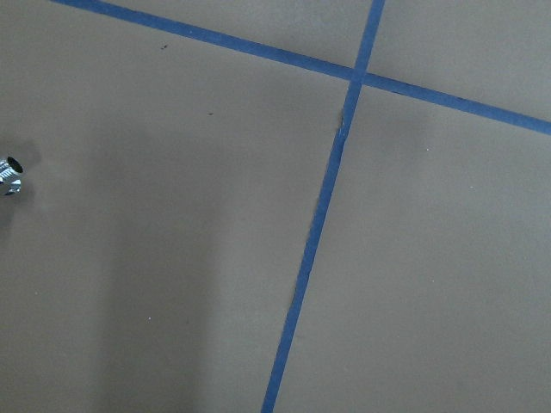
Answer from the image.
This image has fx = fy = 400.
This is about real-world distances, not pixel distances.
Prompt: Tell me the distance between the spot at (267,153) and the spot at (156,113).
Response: About 3.9 inches.

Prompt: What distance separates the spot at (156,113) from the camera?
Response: About 13.0 inches.

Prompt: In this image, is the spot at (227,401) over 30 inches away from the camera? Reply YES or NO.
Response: NO.

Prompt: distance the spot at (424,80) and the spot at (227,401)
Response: About 12.8 inches.

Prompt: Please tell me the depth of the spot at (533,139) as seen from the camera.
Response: About 13.4 inches.

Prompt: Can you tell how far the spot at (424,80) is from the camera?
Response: About 13.2 inches.

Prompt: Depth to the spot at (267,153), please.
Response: About 13.2 inches.

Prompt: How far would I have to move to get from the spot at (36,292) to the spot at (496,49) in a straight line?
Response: About 17.3 inches.

